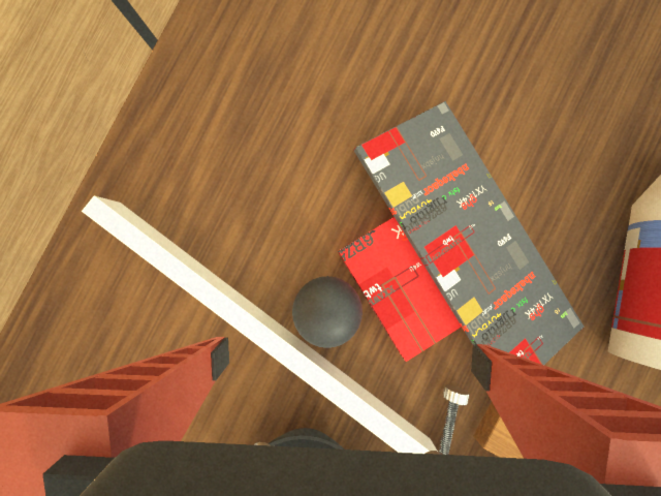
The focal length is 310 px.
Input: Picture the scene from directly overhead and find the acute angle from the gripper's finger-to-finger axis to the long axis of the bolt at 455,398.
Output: 78 deg
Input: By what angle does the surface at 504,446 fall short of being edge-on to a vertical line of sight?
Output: 90 deg
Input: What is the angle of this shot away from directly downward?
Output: 2 deg
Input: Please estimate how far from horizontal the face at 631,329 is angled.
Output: 89 deg
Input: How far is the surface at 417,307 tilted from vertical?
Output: 90 deg
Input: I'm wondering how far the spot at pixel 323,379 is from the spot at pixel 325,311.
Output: 4.4 centimetres
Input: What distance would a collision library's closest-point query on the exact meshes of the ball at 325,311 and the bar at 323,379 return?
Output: 0.7 centimetres
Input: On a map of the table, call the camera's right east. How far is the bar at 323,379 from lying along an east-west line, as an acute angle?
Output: 37 deg
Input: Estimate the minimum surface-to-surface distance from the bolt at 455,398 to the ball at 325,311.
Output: 6.9 centimetres
